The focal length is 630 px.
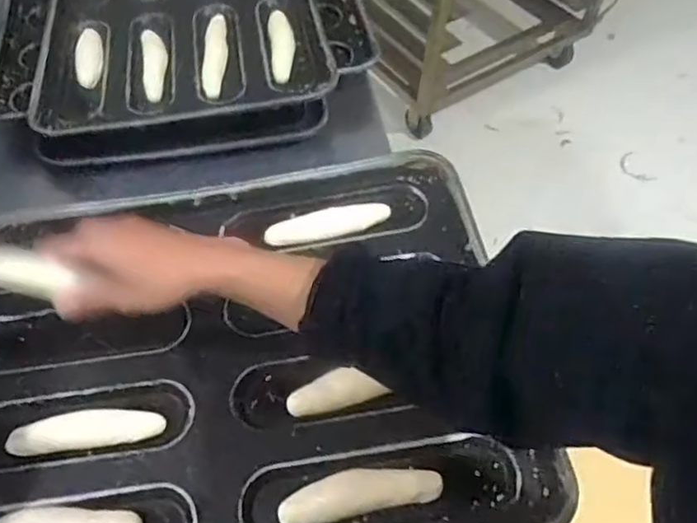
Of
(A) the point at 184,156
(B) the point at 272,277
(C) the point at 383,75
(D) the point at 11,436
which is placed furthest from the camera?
(C) the point at 383,75

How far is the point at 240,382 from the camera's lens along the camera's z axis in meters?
0.557

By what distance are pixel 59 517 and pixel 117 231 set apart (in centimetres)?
22.2

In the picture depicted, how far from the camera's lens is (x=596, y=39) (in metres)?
2.302

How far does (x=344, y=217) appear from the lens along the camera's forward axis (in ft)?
2.129

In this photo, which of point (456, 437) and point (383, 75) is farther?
point (383, 75)

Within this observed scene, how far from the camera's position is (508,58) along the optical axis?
7.053 ft

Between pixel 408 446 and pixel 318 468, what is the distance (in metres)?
0.073

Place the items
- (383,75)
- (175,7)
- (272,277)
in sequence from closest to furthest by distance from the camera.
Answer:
(272,277)
(175,7)
(383,75)

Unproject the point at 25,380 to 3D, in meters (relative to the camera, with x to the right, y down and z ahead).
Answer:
(-0.292, 0.107, 0.556)

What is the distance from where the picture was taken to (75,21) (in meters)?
0.900

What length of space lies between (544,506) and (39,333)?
461mm

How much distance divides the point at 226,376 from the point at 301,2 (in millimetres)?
617

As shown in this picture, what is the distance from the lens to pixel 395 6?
211.4 cm

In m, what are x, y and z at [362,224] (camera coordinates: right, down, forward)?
(0.012, -0.038, 0.647)

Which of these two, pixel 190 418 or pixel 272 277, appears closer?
pixel 272 277

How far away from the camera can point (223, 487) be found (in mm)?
503

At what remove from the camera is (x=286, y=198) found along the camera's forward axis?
0.672m

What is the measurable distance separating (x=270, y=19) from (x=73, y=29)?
294mm

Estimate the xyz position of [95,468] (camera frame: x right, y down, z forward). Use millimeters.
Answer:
(-207, 168, 511)

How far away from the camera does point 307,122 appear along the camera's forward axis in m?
0.820

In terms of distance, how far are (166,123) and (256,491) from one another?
0.458 meters

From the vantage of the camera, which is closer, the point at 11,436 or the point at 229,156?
the point at 11,436
